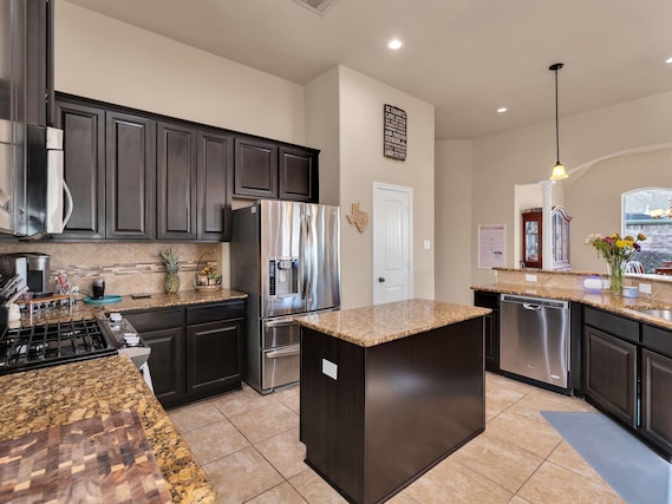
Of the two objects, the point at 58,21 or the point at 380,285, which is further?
the point at 380,285

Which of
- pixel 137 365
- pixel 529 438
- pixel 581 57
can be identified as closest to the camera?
pixel 137 365

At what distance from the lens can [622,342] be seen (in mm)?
2572

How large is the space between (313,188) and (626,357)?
3.24m

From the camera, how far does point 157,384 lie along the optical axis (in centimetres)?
288

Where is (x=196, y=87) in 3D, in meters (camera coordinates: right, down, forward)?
(-1.41, -1.66, 3.63)

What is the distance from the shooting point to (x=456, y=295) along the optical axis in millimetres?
6402

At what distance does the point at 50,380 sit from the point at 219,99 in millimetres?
3251

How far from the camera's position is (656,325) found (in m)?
2.26

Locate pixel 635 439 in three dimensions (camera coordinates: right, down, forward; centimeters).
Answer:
(214, 134, 247)

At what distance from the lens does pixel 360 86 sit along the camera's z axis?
4.04 m

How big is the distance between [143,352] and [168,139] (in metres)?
2.16

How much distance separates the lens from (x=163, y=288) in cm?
350

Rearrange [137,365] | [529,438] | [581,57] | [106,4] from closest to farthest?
1. [137,365]
2. [529,438]
3. [106,4]
4. [581,57]

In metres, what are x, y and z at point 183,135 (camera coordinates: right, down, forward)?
(-1.37, -1.06, 3.24)

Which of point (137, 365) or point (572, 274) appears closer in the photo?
point (137, 365)

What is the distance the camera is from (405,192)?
4545 mm

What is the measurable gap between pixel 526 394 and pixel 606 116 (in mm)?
4025

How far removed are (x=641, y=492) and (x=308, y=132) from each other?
4203mm

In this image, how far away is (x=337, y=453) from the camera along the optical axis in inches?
79.2

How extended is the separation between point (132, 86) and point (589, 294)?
4.70m

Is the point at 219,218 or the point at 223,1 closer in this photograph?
the point at 223,1

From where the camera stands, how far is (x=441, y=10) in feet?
9.62
